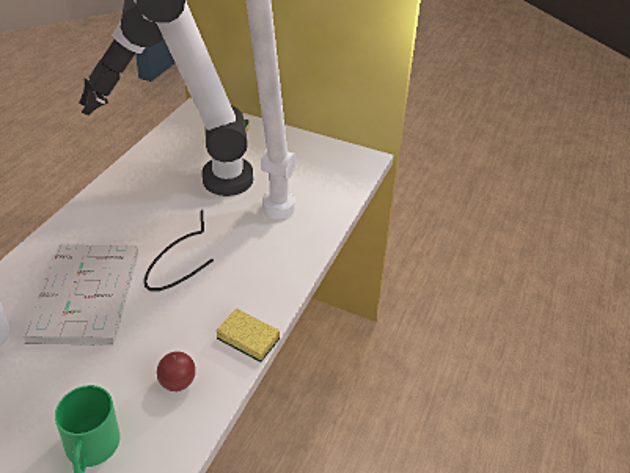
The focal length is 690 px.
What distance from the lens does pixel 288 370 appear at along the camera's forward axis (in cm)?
204.1

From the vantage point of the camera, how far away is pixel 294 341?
211.6 centimetres

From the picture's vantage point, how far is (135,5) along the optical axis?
1.318 metres

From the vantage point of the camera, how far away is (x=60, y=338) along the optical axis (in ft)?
4.188

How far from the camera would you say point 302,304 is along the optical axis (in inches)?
54.40

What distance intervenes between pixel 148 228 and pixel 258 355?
0.434 m

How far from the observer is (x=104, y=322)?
129.8 cm

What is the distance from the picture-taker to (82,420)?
116.8 cm

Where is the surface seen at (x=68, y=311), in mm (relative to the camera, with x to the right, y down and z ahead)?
(-466, 139, 1313)

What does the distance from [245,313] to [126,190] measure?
49.4cm

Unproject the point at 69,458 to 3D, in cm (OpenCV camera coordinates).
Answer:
(-38.4, 34.1, 111.6)

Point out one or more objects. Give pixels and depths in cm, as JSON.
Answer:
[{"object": "mug", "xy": [85, 417], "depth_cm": 116.8}, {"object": "book", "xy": [82, 296], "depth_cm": 134.2}]

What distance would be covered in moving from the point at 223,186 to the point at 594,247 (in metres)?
1.487

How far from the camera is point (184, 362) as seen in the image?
1.197 metres
